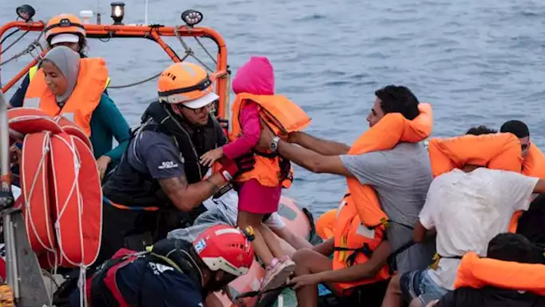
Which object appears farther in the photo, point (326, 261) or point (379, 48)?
point (379, 48)

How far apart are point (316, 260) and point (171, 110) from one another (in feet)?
3.78

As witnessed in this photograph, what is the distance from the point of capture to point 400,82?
68.8ft

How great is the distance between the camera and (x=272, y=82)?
7.73 m

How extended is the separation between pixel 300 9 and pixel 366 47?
13.4ft

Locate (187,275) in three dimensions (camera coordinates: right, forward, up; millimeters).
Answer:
(-406, 6579, -581)

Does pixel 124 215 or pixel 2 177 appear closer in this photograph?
pixel 2 177

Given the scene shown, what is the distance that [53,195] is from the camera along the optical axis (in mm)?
6669

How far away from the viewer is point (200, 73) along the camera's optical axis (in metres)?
7.55

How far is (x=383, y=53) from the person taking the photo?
23798 mm

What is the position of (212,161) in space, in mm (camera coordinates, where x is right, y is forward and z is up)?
(-329, 7546, -46)

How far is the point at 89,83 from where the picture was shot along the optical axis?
8.63 metres

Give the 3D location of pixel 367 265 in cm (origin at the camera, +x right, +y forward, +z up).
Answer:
(50, 729, -60)

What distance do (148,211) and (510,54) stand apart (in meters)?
16.4

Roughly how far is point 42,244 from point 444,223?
1942 mm

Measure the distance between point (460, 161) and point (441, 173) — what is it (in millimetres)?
142

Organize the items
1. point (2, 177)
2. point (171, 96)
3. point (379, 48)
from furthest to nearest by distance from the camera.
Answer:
1. point (379, 48)
2. point (171, 96)
3. point (2, 177)

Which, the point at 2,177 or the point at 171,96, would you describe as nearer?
the point at 2,177

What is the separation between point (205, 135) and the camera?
793 cm

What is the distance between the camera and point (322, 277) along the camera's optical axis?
7315mm

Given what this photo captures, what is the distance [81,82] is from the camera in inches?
340

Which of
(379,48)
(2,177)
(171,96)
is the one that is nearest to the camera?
(2,177)

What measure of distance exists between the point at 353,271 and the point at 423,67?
51.2ft
